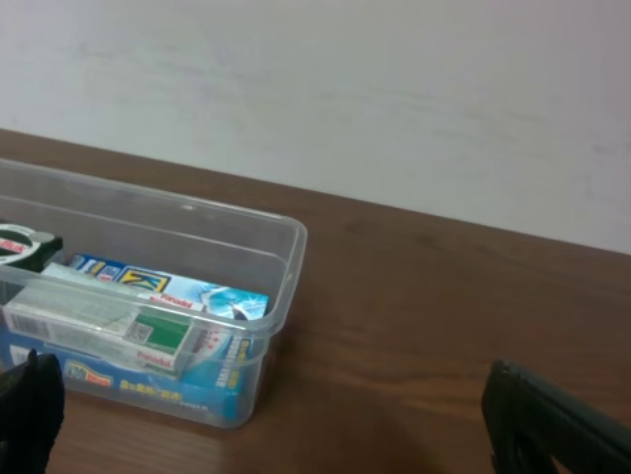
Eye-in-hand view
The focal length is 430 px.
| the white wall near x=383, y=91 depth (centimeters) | 54.5 |
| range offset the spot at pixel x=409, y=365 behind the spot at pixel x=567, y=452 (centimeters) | 28.4 |
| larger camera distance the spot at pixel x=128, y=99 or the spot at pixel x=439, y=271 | spot at pixel x=128, y=99 |
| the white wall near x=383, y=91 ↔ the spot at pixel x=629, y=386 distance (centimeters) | 39.0 |
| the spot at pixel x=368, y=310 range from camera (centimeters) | 41.0 |
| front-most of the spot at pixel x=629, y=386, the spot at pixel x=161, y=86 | spot at pixel x=629, y=386 |
